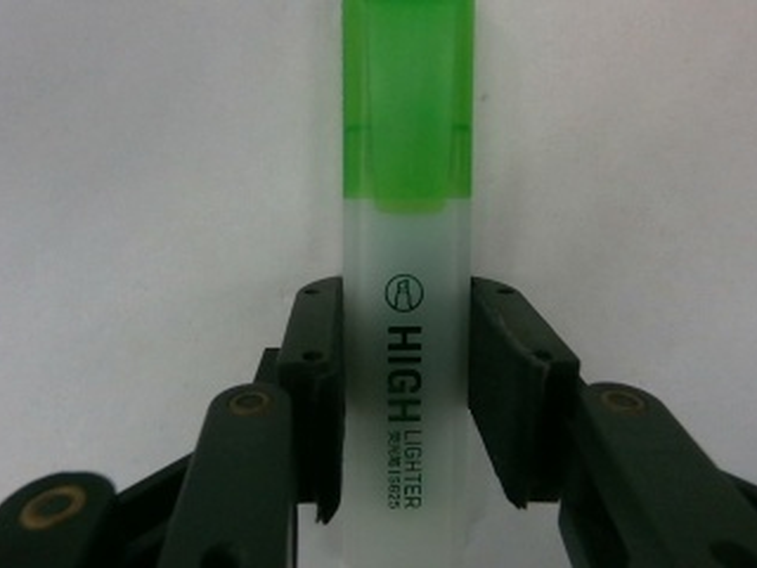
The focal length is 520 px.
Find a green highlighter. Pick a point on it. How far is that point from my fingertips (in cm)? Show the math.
Where the fingertips would meet: at (405, 318), depth ≈ 11.4 cm
Green highlighter: at (408, 36), depth ≈ 8.2 cm
Forward = object depth − fingertip depth = 8.2 − 11.4 = -3.2 cm
Right of the fingertips ≈ -0.2 cm
Down from the fingertips ≈ -4.7 cm
Total distance = √(forward² + right² + down²) = √((-3.2)² + (-0.2)² + (-4.7)²) = 5.7 cm
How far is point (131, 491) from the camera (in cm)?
6.5
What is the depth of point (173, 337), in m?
0.120
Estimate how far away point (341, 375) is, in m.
0.080
